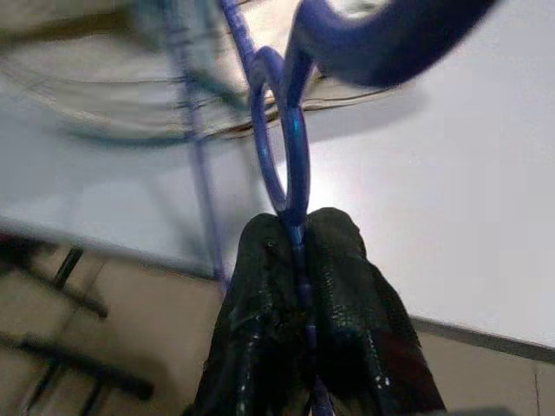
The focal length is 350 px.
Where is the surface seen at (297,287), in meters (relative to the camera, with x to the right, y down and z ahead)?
(0.004, 0.017, 0.070)

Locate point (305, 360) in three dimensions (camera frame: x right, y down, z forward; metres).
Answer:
(0.005, 0.029, 0.064)

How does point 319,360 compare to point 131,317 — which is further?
point 131,317

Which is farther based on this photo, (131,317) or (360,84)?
(131,317)

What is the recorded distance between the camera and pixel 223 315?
6.4 centimetres

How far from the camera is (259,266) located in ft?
0.226

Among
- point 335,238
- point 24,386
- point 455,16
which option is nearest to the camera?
point 455,16

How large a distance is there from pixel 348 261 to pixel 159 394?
0.834 metres

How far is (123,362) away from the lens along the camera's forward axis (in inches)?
30.60

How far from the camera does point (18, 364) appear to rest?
2.666 ft

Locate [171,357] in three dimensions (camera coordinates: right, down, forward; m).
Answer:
(-0.240, 0.343, 0.776)

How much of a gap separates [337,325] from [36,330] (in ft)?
3.257

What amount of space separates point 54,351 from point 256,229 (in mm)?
945

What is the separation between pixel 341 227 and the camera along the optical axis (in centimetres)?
8.0

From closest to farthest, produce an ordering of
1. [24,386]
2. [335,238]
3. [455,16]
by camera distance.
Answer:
[455,16] → [335,238] → [24,386]

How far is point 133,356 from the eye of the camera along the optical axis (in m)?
0.781

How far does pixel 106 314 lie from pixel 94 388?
0.518ft

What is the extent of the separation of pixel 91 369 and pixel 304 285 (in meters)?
0.899

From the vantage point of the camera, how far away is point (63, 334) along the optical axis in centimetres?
81.1

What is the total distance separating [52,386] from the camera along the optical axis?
79.0 cm

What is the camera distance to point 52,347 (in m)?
0.806

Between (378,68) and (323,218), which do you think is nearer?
(378,68)

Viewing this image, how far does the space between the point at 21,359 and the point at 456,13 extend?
3.491ft
